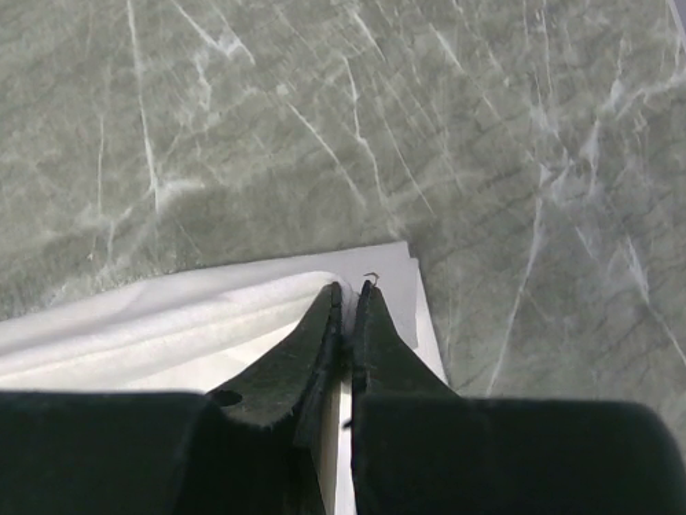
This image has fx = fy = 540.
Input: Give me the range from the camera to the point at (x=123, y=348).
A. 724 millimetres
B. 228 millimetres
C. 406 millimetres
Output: B
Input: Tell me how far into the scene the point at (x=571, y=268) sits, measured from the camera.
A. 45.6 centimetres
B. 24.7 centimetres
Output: B
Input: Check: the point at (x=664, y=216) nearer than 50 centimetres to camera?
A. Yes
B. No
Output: A
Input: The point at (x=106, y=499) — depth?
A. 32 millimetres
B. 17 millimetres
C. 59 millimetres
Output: A
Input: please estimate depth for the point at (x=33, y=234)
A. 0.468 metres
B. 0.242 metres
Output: B
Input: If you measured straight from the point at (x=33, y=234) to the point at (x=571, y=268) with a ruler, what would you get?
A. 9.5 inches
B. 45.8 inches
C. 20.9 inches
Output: A
